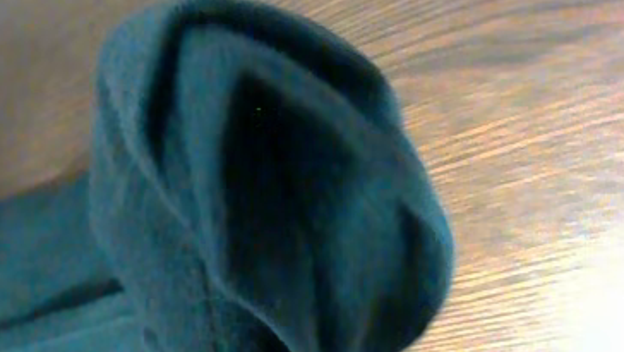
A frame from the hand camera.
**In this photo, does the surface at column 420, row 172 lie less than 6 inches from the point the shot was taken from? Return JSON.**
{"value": false}

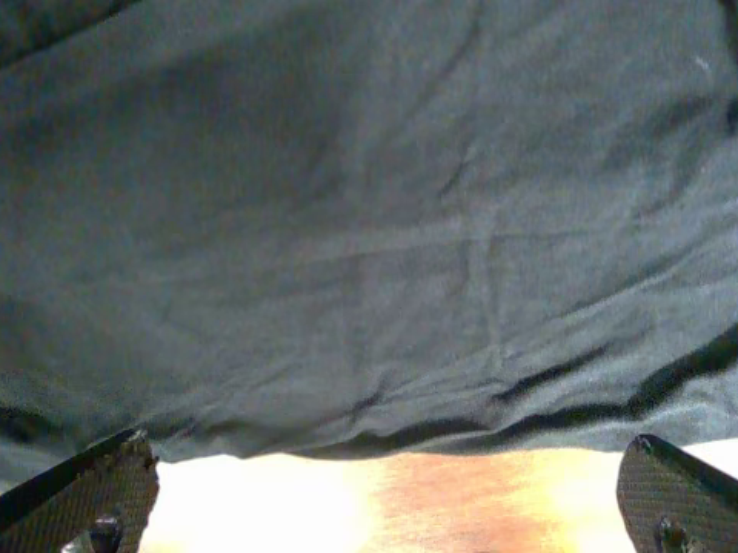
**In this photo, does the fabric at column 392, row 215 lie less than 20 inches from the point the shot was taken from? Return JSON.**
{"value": true}

